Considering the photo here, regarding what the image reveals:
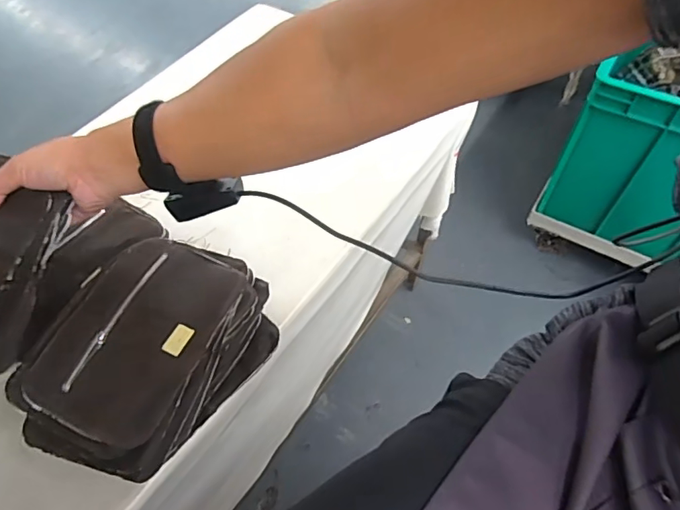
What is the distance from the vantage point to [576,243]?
1.24 meters

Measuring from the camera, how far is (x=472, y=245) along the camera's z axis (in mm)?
1372

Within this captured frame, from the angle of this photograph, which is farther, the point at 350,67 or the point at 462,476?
the point at 462,476

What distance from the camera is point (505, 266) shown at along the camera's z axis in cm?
134.3

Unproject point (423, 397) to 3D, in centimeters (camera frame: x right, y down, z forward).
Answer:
(17.1, 29.4, 106.6)

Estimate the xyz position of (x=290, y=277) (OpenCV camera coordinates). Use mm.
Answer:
(-57, 26, 586)

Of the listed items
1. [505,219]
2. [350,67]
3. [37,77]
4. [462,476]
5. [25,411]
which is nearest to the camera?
[350,67]

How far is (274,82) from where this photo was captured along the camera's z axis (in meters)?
0.34

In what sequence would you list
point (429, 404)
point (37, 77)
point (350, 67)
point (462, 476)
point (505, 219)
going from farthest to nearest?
point (37, 77) → point (505, 219) → point (429, 404) → point (462, 476) → point (350, 67)

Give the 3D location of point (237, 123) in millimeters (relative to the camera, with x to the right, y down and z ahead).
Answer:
(-73, -94, 358)

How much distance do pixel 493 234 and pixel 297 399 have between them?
849 mm

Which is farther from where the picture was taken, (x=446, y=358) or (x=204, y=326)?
(x=446, y=358)

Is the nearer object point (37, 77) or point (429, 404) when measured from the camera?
point (429, 404)

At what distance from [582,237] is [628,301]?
2.858 ft

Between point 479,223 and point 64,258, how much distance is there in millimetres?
1076

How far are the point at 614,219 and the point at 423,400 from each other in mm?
585

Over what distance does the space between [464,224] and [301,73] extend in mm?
1101

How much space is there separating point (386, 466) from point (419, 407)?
0.69 meters

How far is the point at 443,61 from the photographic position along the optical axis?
267 millimetres

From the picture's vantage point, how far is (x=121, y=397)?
0.40 metres

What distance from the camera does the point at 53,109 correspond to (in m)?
1.81

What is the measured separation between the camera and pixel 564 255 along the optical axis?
4.317 ft

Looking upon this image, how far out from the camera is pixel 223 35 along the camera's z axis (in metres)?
0.85
